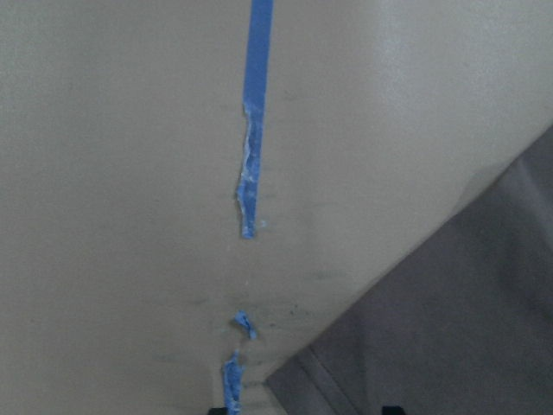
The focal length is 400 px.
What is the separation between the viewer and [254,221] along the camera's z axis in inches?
6.76

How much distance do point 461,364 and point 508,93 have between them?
12.4 centimetres

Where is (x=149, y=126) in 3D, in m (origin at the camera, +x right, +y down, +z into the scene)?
(-0.055, -0.036, 0.175)

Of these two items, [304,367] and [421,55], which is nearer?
[304,367]

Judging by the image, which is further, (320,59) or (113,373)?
(320,59)

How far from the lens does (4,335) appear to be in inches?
6.27

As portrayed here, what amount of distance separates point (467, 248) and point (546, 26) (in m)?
0.12

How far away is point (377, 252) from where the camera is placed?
17.3 centimetres

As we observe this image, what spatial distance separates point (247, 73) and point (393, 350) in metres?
0.14

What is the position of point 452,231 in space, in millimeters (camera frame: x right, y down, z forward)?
(77, 9, 176)

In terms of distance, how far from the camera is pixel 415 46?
188mm

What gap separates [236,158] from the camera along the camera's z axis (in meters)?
0.17

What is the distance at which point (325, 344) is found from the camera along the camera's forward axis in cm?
16.6

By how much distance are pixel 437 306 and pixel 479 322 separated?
19 millimetres

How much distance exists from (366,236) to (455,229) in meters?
0.04

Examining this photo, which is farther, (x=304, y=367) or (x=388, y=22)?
(x=388, y=22)

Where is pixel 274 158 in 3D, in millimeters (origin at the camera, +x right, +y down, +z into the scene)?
(-1, -22, 176)

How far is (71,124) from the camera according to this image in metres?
0.17

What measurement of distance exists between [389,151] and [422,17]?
0.224 ft

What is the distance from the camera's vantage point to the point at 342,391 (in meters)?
0.16

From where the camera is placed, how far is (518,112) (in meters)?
0.19
